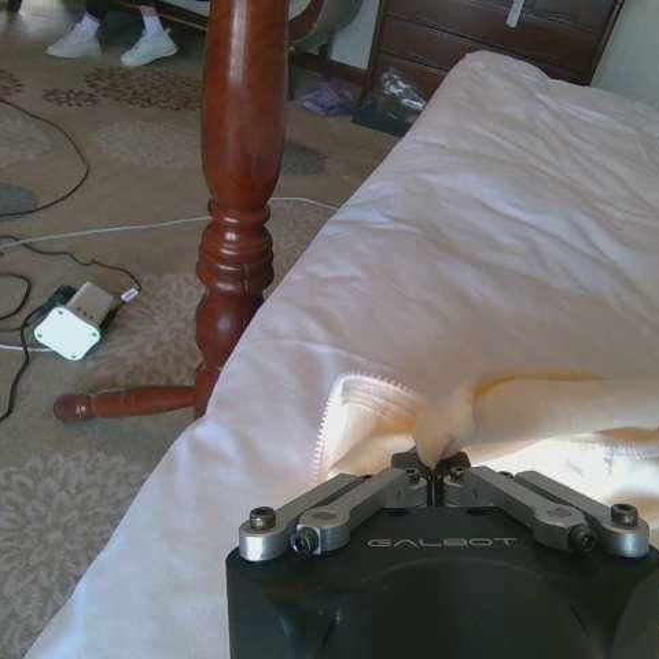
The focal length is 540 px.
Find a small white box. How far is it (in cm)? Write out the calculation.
Pixel: (69, 330)
Endpoints: (52, 348), (107, 293)
Span in the image = √((107 − 52)² + (348 − 293)²) = 78 px
Physical span ≈ 17.0 cm
Distance from the camera = focal length × physical span / span in the image = 540 × 17.0 / 78 = 117.7 cm
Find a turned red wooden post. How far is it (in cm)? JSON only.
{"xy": [246, 48], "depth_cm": 55.6}
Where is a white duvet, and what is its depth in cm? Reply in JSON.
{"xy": [551, 225], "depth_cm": 63.5}
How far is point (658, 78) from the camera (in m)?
3.07
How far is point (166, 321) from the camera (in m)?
1.26
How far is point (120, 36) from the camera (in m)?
2.87
